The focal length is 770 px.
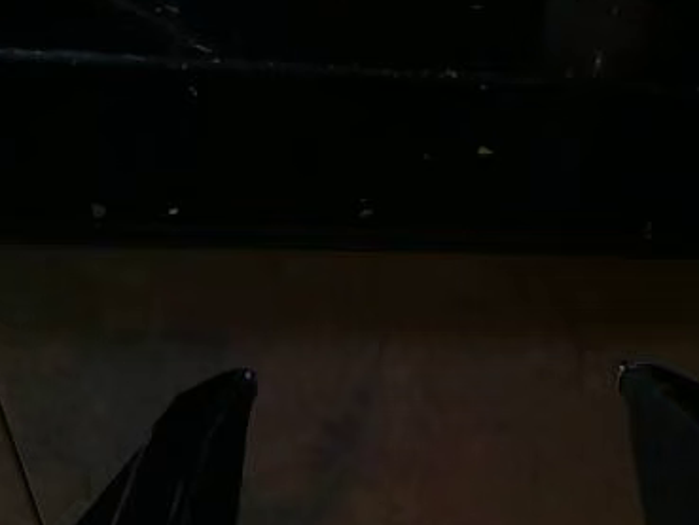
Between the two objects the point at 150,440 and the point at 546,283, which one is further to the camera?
the point at 546,283

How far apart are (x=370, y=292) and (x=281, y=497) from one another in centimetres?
12.0

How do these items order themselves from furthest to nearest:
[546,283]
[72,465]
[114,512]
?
[72,465], [546,283], [114,512]

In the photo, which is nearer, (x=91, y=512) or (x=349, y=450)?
(x=91, y=512)

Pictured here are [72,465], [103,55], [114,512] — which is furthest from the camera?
[72,465]

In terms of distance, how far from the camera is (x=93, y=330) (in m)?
0.26

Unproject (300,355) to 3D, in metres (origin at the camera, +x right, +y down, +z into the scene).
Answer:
(-0.018, 0.032, 0.269)

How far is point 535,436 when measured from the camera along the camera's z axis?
309 mm

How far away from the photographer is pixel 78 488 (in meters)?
0.31

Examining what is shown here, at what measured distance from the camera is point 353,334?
0.26 meters

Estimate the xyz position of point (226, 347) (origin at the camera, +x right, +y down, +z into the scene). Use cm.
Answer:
(-4.2, 2.9, 26.5)

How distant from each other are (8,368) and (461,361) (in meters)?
0.16

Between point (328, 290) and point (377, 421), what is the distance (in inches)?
2.81

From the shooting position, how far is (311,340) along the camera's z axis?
26.5 cm

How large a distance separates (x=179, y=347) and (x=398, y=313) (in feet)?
0.25

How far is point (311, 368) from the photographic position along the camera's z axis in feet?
0.90

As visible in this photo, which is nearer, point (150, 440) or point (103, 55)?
point (150, 440)

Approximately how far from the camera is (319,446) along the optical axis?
0.30 m

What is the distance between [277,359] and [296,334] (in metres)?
0.01

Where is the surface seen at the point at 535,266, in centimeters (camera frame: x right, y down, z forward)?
(6.0, 0.1, 24.8)

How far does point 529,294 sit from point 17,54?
0.17 meters

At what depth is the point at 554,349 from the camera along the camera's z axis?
10.86 inches

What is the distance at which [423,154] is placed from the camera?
0.19m
